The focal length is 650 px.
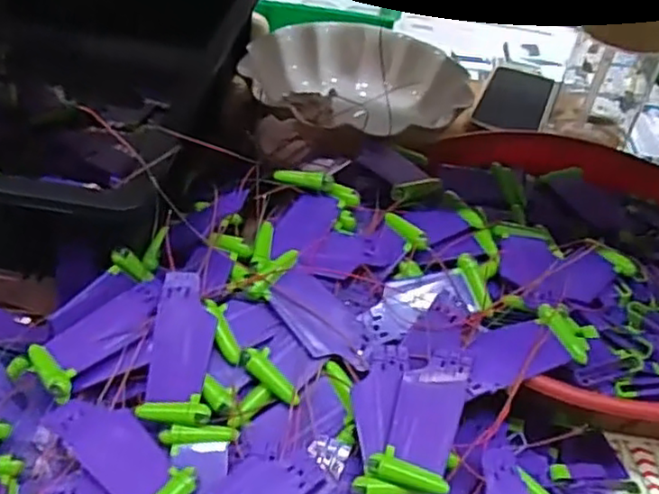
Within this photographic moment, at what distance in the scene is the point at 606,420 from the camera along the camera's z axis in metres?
0.47

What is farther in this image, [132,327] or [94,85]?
[94,85]

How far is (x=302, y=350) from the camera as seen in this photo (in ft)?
1.31

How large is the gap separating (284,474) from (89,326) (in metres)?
0.15

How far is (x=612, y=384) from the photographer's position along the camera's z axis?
0.41 m

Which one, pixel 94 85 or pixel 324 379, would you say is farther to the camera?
pixel 94 85

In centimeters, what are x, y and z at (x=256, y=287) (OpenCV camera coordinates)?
(-4.5, 2.5, 40.7)

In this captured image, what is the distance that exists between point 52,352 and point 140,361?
0.174 ft

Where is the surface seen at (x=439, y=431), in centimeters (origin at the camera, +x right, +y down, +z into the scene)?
(6.1, 10.3, 36.5)

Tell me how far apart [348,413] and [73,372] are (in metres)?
0.17

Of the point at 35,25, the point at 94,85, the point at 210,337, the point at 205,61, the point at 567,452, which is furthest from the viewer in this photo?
the point at 35,25

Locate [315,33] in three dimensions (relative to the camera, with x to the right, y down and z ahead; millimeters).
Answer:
(-15, -232, 710)

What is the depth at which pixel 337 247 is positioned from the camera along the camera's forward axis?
0.44 metres

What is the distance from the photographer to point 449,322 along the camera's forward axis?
0.41 meters

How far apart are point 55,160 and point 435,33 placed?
67.7 cm

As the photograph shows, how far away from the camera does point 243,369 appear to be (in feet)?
1.29

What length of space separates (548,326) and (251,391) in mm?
190

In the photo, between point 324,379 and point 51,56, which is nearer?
point 324,379

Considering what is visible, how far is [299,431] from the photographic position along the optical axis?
378mm

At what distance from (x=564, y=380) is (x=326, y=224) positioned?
0.18 metres

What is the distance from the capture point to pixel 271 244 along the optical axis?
441 mm

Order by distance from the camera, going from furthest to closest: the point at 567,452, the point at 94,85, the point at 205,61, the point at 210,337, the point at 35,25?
the point at 35,25
the point at 94,85
the point at 205,61
the point at 567,452
the point at 210,337

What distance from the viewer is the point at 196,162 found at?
54.8 cm
